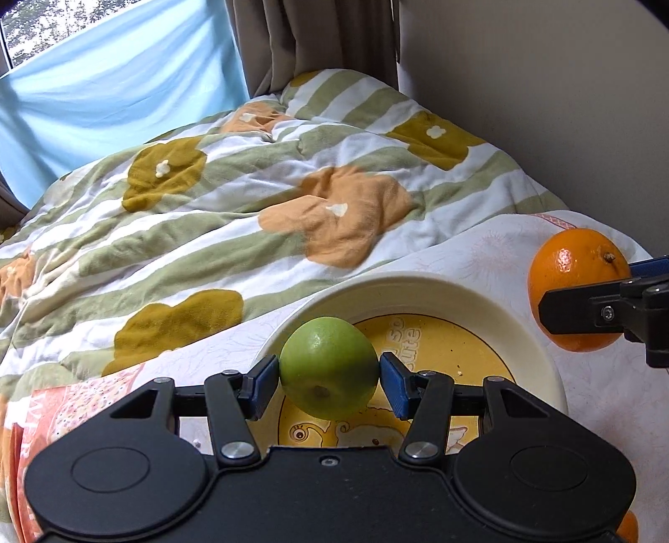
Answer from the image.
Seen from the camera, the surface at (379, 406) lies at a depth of 7.3 inches.
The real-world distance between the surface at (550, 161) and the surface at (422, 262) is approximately 29.7 inches.
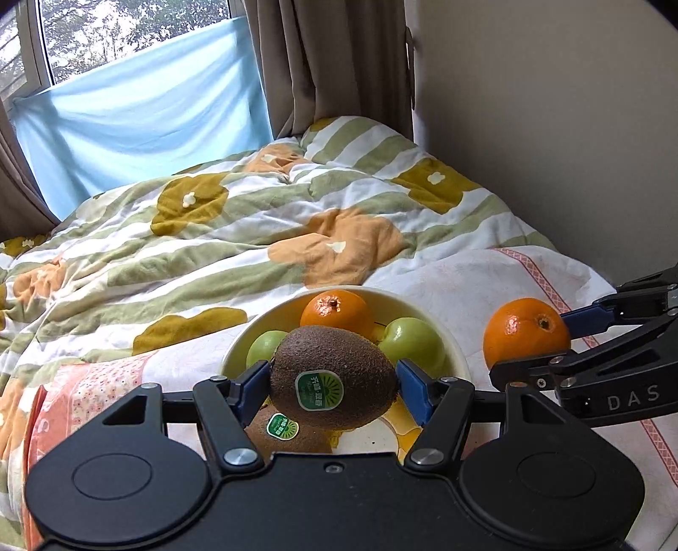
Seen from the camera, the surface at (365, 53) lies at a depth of 39.0 inches.
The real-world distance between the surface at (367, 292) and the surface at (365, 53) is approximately 47.0 inches.
